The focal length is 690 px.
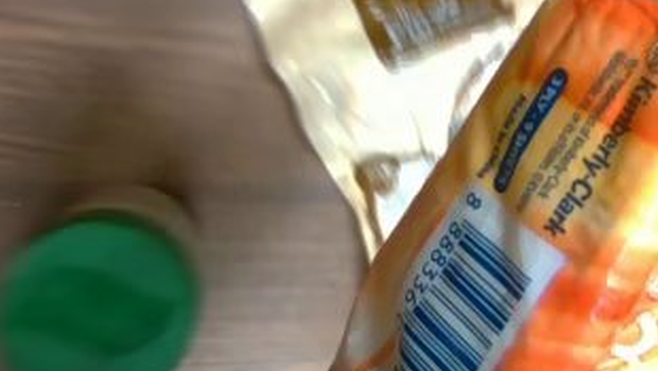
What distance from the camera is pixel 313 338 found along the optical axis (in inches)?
13.60

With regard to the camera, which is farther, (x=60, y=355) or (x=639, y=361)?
(x=60, y=355)

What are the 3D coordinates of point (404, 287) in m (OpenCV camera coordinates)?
(0.008, 0.011, 0.076)

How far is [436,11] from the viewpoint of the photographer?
32.5 cm

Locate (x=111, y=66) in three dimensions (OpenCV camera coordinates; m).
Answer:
(-0.091, -0.051, 0.312)

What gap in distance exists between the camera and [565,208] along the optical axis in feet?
0.22

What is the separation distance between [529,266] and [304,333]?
0.29 meters

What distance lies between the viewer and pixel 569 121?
0.07 meters

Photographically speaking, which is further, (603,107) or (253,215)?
(253,215)

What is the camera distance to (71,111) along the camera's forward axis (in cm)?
31.3

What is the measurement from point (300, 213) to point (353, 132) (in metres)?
0.05

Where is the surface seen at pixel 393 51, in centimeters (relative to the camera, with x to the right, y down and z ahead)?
(3.1, -6.3, 32.4)

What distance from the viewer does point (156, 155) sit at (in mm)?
321

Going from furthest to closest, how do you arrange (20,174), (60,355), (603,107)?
1. (20,174)
2. (60,355)
3. (603,107)

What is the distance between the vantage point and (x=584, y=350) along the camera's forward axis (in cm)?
6.6

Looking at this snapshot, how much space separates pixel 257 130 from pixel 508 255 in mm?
263

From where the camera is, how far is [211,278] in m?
0.33

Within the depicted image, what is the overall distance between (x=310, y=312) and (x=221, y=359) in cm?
4.6

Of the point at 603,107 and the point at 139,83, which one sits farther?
the point at 139,83

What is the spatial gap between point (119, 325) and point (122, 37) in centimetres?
12.9

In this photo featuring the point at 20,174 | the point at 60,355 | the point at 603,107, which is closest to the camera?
the point at 603,107

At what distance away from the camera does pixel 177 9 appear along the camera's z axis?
311 mm
